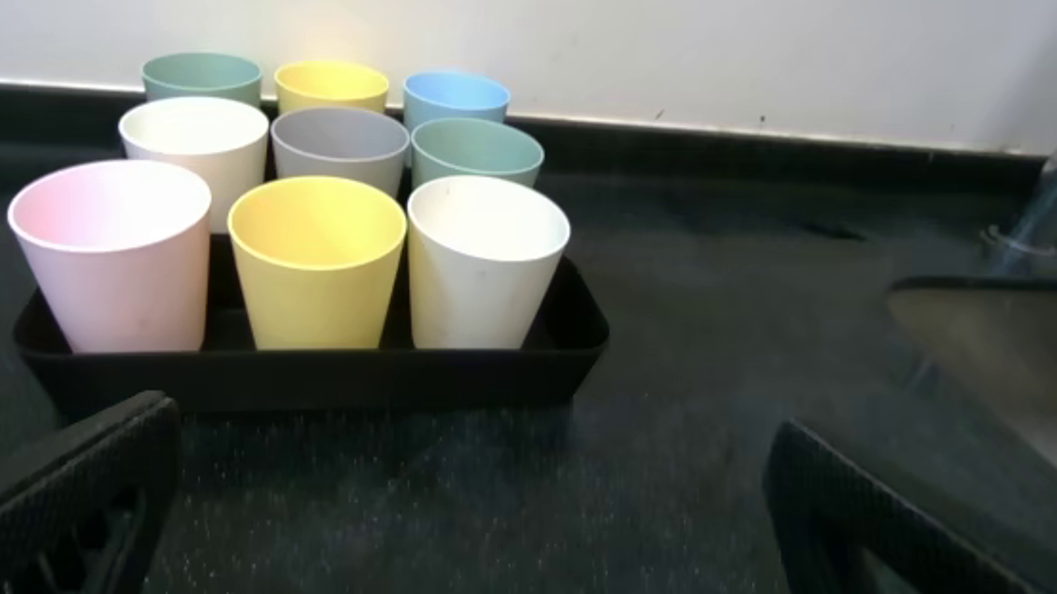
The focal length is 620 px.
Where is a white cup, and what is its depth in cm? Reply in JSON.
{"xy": [488, 261], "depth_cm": 25.1}
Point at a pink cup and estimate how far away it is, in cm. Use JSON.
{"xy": [115, 252], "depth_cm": 22.5}
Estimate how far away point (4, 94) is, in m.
0.444
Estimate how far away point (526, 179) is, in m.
0.338
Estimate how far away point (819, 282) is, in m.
0.448
